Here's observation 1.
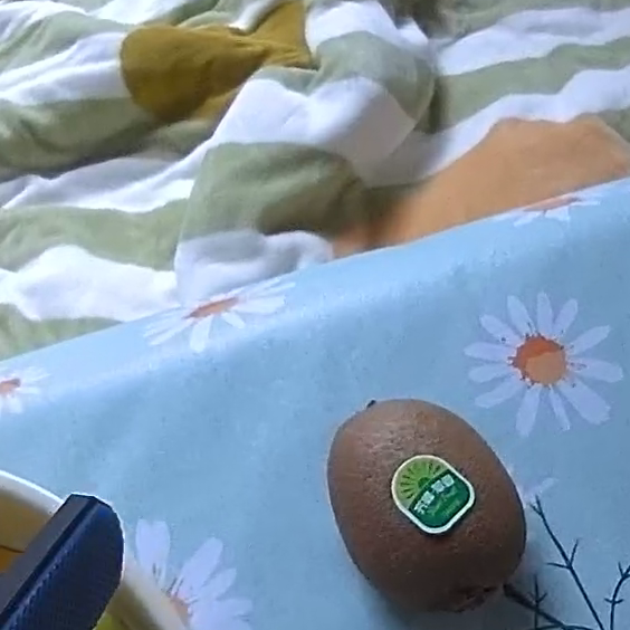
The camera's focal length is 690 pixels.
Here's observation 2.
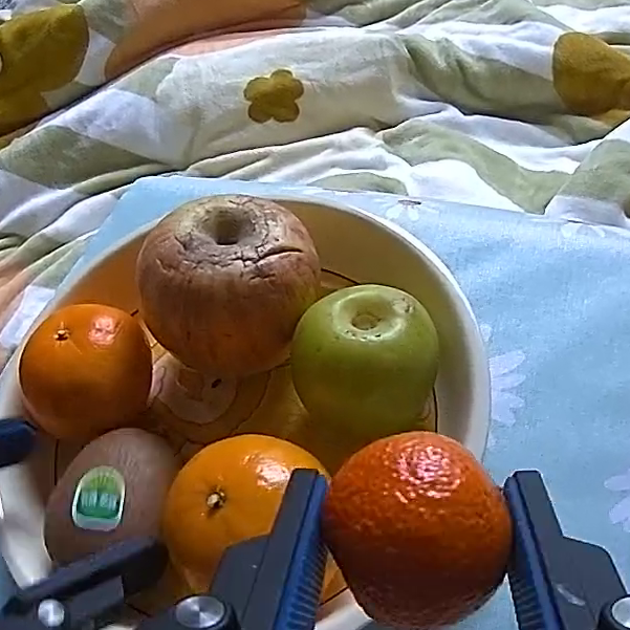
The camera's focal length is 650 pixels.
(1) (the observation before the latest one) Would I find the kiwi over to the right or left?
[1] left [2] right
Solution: [2]
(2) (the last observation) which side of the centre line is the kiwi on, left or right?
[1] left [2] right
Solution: [1]
